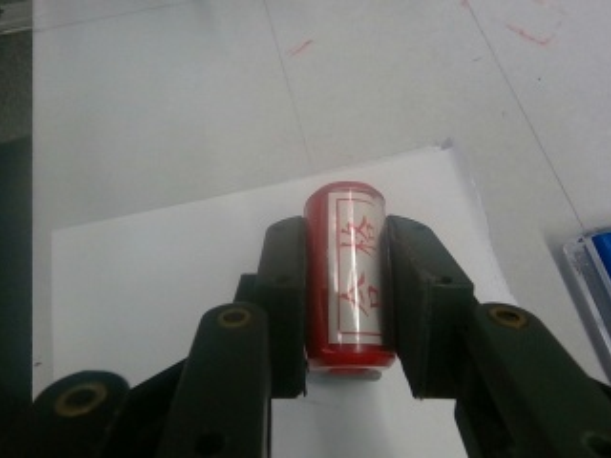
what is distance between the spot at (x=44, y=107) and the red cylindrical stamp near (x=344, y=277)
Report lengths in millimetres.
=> 157 mm
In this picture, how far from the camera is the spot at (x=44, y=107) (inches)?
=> 6.8 in
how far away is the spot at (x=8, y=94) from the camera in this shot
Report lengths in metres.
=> 1.024 m
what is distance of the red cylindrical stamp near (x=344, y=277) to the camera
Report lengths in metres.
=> 0.089 m
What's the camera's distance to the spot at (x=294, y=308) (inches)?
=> 3.0 in
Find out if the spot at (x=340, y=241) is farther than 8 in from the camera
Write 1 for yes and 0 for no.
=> 0
